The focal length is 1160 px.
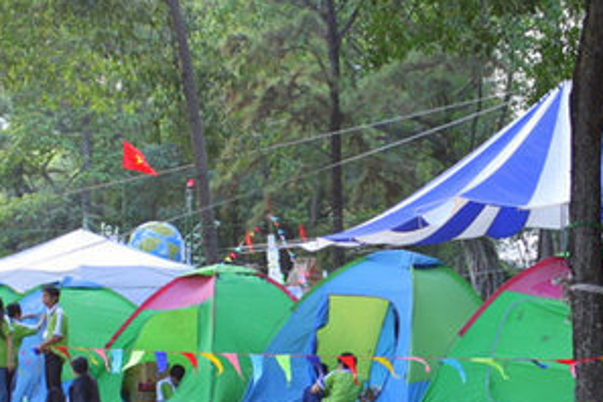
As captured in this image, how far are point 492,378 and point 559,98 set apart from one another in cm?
589

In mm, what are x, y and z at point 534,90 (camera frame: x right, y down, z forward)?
(2495, -1181, 12363)

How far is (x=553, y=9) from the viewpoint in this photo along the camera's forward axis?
26617 mm

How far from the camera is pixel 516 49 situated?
29568 millimetres

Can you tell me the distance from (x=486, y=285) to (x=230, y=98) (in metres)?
10.1

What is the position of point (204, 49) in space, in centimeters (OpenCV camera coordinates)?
(-212, -331, 2599)

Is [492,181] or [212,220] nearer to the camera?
[492,181]

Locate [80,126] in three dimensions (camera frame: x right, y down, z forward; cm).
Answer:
(-900, -299, 4843)

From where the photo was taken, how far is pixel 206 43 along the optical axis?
86.8ft

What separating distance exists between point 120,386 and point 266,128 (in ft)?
49.0

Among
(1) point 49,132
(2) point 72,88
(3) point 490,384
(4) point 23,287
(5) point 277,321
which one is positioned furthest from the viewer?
(1) point 49,132

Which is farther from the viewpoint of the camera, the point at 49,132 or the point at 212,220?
the point at 49,132

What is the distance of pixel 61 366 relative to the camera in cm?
1465

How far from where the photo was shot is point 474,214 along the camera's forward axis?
61.0 feet

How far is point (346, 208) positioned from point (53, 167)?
22.3 metres

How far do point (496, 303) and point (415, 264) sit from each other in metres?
1.75

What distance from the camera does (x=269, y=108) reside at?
2991 cm

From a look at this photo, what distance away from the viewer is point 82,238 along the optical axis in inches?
864

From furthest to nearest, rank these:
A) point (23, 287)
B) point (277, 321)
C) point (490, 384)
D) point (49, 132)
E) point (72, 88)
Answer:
point (49, 132) → point (72, 88) → point (23, 287) → point (277, 321) → point (490, 384)

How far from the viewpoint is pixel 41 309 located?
1804 centimetres

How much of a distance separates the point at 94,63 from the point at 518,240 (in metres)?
21.8

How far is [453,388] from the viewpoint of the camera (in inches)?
554

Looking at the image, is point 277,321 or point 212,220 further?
point 212,220
